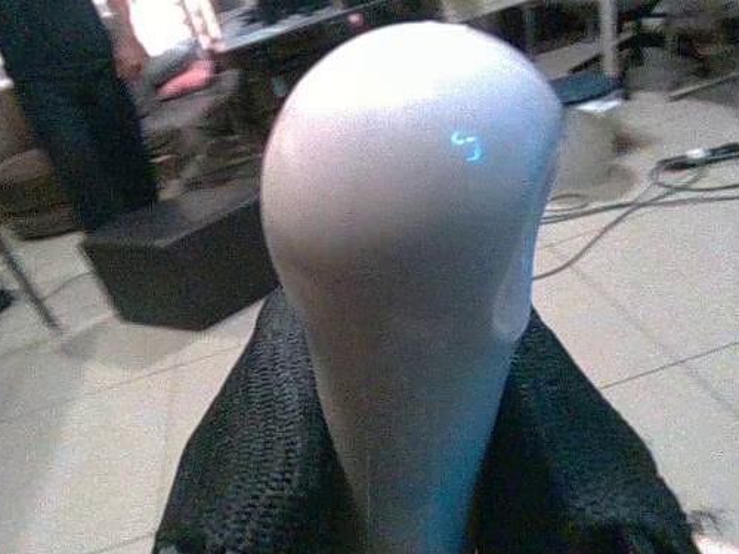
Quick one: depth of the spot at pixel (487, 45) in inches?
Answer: Along the camera's viewing axis, the spot at pixel (487, 45) is 2.4 inches out.
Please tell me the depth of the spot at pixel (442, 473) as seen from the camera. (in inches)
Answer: Along the camera's viewing axis, the spot at pixel (442, 473) is 2.4 inches out.
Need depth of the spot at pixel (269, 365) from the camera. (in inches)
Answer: The spot at pixel (269, 365) sits 2.6 inches from the camera.
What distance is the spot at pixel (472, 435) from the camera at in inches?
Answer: The distance between the lens and the spot at pixel (472, 435) is 2.4 inches.
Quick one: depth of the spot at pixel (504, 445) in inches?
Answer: The camera is separated from the spot at pixel (504, 445) by 2.7 inches.
